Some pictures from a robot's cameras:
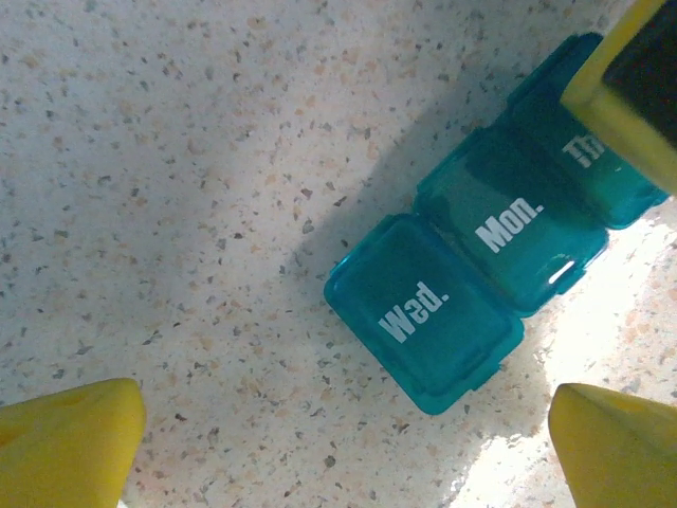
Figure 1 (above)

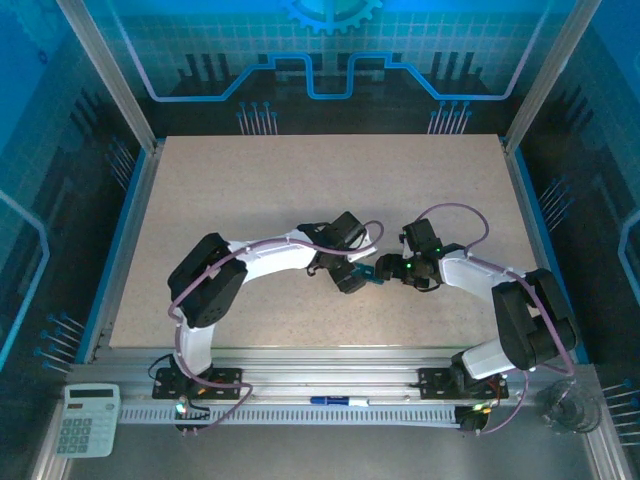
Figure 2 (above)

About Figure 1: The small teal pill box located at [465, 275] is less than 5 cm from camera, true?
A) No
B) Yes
A) No

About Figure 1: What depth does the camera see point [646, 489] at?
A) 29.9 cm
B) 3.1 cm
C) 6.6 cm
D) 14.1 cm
C) 6.6 cm

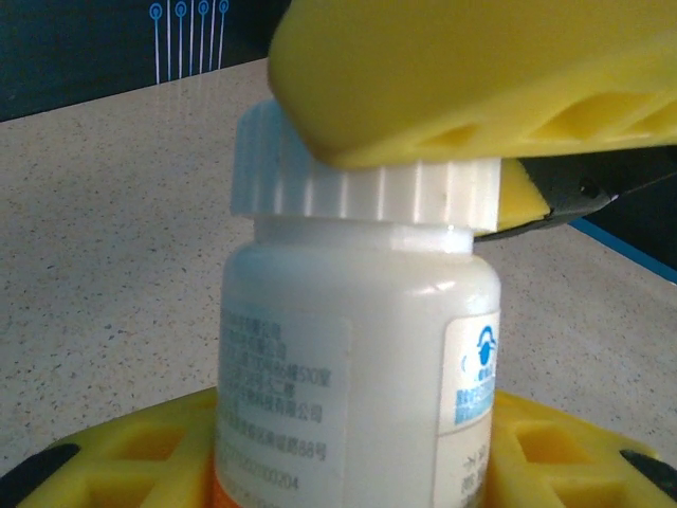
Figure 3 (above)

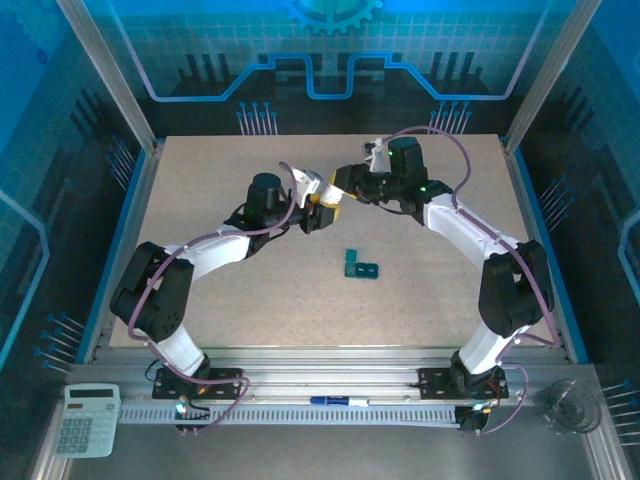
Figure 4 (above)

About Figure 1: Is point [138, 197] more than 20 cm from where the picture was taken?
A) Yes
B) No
B) No

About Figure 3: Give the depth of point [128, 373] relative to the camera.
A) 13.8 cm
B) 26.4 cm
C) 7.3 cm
B) 26.4 cm

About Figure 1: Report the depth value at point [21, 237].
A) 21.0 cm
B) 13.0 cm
B) 13.0 cm

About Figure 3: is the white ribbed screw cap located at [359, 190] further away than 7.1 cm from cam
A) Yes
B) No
B) No

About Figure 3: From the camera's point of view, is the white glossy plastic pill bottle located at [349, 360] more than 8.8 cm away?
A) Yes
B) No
B) No

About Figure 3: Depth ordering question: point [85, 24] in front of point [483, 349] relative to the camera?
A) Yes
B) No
B) No

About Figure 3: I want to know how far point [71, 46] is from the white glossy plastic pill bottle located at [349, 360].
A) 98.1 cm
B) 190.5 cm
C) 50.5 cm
C) 50.5 cm

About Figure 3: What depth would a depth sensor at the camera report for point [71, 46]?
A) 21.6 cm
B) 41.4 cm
B) 41.4 cm

